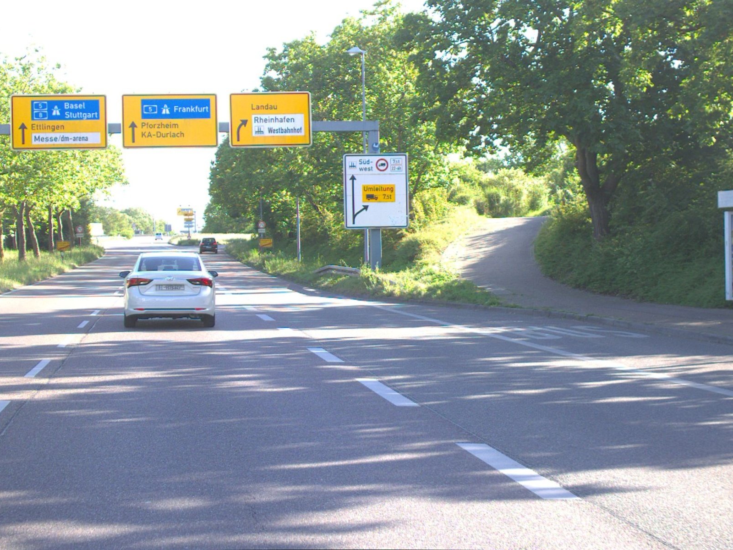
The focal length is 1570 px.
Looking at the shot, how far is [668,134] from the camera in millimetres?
38609

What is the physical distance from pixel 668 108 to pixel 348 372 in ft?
71.4

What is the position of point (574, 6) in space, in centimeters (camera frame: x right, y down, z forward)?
(485, -622, 3669)

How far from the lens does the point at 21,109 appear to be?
6857cm

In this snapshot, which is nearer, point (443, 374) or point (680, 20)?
point (443, 374)

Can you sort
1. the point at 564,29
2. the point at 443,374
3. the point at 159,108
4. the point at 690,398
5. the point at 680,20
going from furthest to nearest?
1. the point at 159,108
2. the point at 564,29
3. the point at 680,20
4. the point at 443,374
5. the point at 690,398

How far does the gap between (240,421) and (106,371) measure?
5.64m

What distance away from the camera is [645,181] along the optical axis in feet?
134

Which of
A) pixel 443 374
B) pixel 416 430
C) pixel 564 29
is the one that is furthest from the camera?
pixel 564 29

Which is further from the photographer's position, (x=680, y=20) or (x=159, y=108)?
(x=159, y=108)

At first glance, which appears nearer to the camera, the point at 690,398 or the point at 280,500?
the point at 280,500

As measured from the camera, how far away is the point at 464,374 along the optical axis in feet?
61.9

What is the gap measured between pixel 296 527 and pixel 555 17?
2956cm

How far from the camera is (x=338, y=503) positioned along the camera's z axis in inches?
365

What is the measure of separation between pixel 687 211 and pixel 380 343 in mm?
15589

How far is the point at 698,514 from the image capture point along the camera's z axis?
29.5ft

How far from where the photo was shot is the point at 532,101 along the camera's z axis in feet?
141

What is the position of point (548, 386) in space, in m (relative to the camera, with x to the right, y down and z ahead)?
(2.01, 1.21, 17.33)

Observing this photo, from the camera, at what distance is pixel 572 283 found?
43.5m

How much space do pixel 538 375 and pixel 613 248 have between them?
24385mm

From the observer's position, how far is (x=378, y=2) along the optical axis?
64681 mm

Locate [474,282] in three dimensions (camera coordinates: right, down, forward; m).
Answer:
(3.03, 0.20, 44.07)

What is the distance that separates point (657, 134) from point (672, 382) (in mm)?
20509
